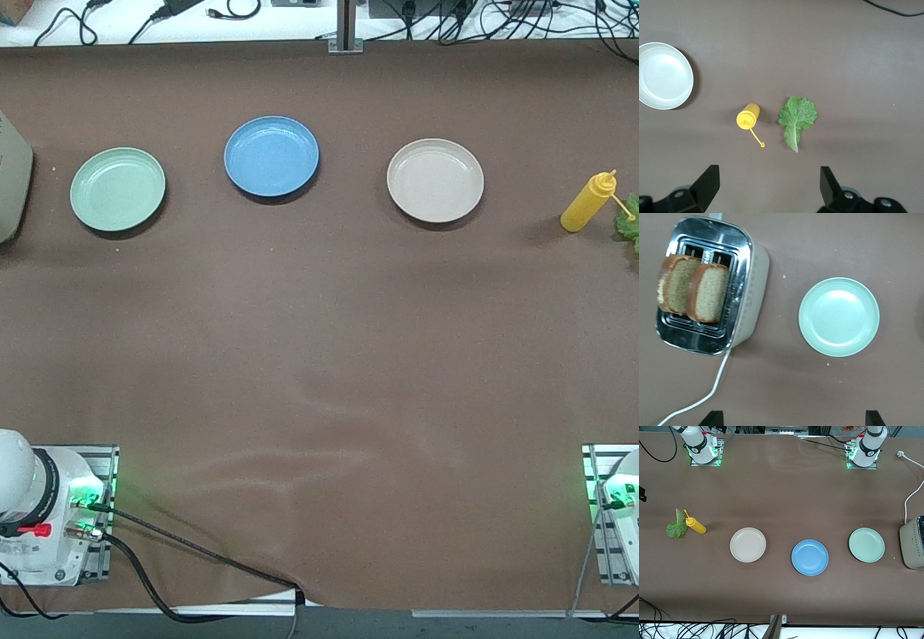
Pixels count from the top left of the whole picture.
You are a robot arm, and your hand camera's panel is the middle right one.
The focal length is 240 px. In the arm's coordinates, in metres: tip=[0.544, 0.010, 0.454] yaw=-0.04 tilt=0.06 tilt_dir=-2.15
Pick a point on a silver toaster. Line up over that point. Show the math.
Silver toaster: pixel (749, 296)
Where the gripper would land: (811, 324)
Error right in the image ≈ -0.119 m
Error up in the image ≈ 0.076 m
Image right, in the arm's axes = (cos(yaw), sin(yaw)) = (cos(-0.04), sin(-0.04)) = (0.999, -0.040)
Image up, in the arm's axes = (-sin(yaw), cos(yaw)) = (0.040, 0.999)
Move = error right * image right + error up * image up = -0.119 * (0.999, -0.040) + 0.076 * (0.040, 0.999) = (-0.116, 0.081) m
Target = tip + move = (0.544, 0.010) + (-0.116, 0.081) = (0.428, 0.091) m
Distance to move = sqrt((-0.116)^2 + 0.081^2) = 0.141 m
Lined up before moving (within 0.02 m)? 0.141 >= 0.02, so no
